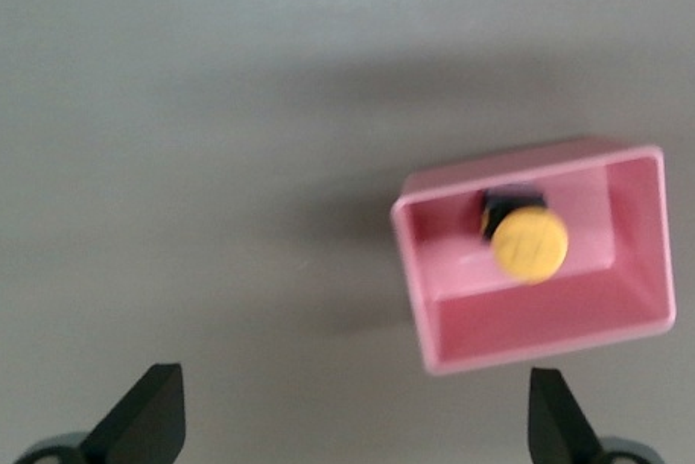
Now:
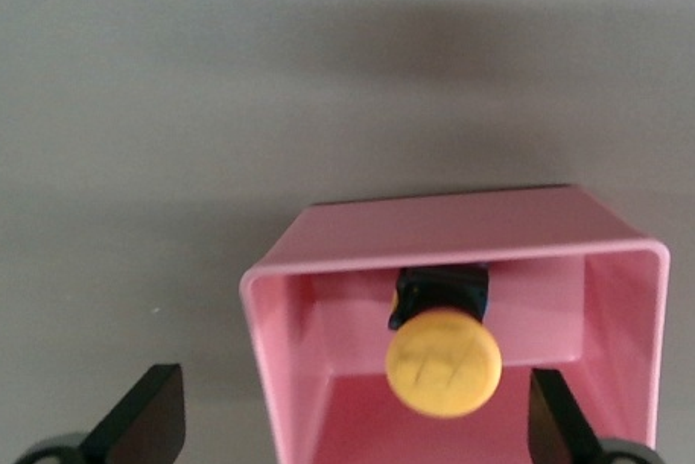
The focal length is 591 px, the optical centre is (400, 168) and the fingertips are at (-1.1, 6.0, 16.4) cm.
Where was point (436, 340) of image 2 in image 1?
[524, 226]
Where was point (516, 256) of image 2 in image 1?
[560, 172]
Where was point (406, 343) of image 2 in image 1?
[504, 232]
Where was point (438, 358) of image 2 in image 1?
[527, 237]
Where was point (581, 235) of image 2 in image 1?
[602, 151]
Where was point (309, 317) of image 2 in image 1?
[423, 250]
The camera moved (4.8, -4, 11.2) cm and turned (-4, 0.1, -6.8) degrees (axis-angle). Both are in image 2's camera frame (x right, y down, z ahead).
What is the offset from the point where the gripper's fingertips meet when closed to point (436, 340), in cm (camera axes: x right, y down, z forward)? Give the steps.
Same point in image 1: (524, 226)
Lens distortion: small
With the camera's turn undone = (524, 226) rotated by (4, -0.1, 6.8) degrees = (517, 199)
Shift in y = 199 − 340 = -141 px
Pixels from centre = 199 − 168 = 31 px
Depth = (focal length × move down − pixels from centre × move ahead) ÷ shift = (591 × (-4) − 31 × 11.2) ÷ (-141) = (-2364 − 347.2) ÷ (-141) = -2711.2 ÷ (-141) = 19.2 cm
Right of the camera = (x − centre x) × depth ÷ focal length = (436 − 400) × 19.2 ÷ 591 = 1.2 cm
Down from the camera = (y − centre y) × depth ÷ focal length = (340 − 168) × 19.2 ÷ 591 = 5.6 cm
From the fingertips = (right, down, depth) − fingertips = (1.2, 5.6, 19.2) − (-1.1, 6.0, 16.4) = (2.3, -0.4, 2.8) cm
Would the fingertips close on that exact spot? no
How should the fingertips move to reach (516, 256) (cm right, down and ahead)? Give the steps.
Same point in image 1: (560, 172)
Lens distortion: small
With the camera's turn undone = (560, 172) rotated by (4, -0.1, 6.8) degrees = (560, 150)
Shift in y = 150 − 256 = -106 px
Pixels from centre = 150 − 168 = -18 px
Depth = (focal length × move down − pixels from centre × move ahead) ÷ shift = (591 × (-4) − (-18) × 11.2) ÷ (-106) = (-2364 − (-201.6)) ÷ (-106) = -2162.4 ÷ (-106) = 20.4 cm
Right of the camera = (x − centre x) × depth ÷ focal length = (516 − 400) × 20.4 ÷ 591 = 4.0 cm
Down from the camera = (y − centre y) × depth ÷ focal length = (256 − 168) × 20.4 ÷ 591 = 3.0 cm
From the fingertips = (right, down, depth) − fingertips = (4.0, 3.0, 20.4) − (-1.1, 6.0, 16.4) = (5.1, -3.0, 4.0) cm
Would the fingertips close on that exact spot? no
